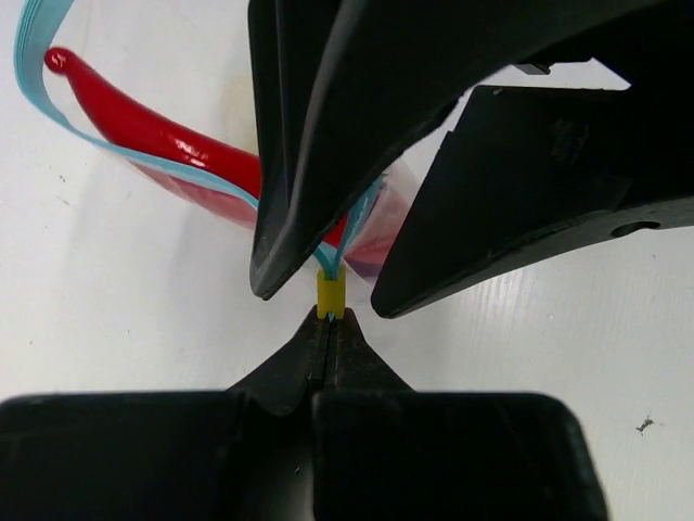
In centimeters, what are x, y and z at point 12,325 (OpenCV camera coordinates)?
(-22.7, 3.9, 28.2)

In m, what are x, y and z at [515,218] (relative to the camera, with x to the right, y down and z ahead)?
(0.037, -0.011, 0.095)

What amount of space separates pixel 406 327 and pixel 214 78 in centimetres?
22.7

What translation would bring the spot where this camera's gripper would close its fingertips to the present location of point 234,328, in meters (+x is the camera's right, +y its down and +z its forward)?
(-0.071, 0.025, 0.133)

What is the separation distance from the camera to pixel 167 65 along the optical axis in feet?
1.022

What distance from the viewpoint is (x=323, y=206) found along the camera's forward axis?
86 mm

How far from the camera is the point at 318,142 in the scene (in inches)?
2.80

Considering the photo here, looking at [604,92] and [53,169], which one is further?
[53,169]

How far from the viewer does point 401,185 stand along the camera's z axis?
0.292m

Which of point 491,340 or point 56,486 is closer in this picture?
point 56,486

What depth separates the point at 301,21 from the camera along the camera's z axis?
0.279 feet

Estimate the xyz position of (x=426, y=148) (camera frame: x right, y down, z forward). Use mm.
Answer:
(53, -82, 295)

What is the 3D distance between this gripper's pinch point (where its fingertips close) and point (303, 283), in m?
0.140

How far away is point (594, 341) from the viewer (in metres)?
0.283

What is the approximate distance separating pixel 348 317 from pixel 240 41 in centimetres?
27.4

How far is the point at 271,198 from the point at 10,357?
274mm

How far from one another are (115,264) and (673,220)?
0.304 metres

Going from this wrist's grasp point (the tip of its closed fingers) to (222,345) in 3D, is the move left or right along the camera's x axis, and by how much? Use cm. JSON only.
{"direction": "left", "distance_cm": 7.8}

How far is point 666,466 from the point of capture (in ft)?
0.890

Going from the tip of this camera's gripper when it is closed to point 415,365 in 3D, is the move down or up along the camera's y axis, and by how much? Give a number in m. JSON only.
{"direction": "down", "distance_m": 0.049}

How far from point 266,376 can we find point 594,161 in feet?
0.252

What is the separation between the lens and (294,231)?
95 mm

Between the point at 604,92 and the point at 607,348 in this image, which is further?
the point at 607,348

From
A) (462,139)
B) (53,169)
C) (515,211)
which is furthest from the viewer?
(53,169)

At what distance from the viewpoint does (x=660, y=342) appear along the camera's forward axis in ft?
0.931

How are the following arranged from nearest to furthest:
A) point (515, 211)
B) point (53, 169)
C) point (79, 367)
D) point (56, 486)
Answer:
point (56, 486), point (515, 211), point (79, 367), point (53, 169)

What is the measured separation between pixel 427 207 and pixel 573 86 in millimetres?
260
